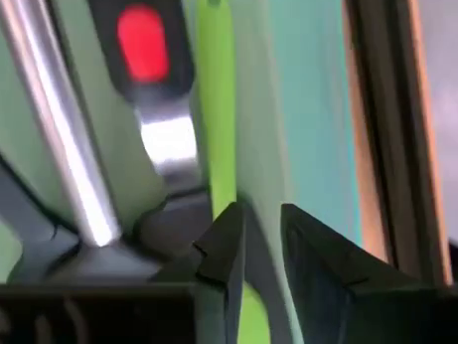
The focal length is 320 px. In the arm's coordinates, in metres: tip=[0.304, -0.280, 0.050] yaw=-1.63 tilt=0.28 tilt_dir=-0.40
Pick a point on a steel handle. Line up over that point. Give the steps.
Steel handle: pixel (48, 115)
Going straight down, the gripper lands at: (245, 189)
Error right in the image ≈ -0.071 m
Error up in the image ≈ 0.034 m
Image right, in the arm's axes = (cos(yaw), sin(yaw)) = (cos(-1.63), sin(-1.63)) = (-0.059, -0.998)
Image up, in the arm's axes = (-sin(yaw), cos(yaw)) = (0.998, -0.059)
Move = error right · image right + error up · image up = -0.071 · (-0.059, -0.998) + 0.034 · (0.998, -0.059) = (0.038, 0.069) m
Goal = tip + move = (0.304, -0.280) + (0.038, 0.069) = (0.342, -0.211) m
Distance to move = √(0.038² + 0.069²) = 0.079 m
Lined up before the move (within 0.02 m)? 0.079 ≥ 0.02, so no
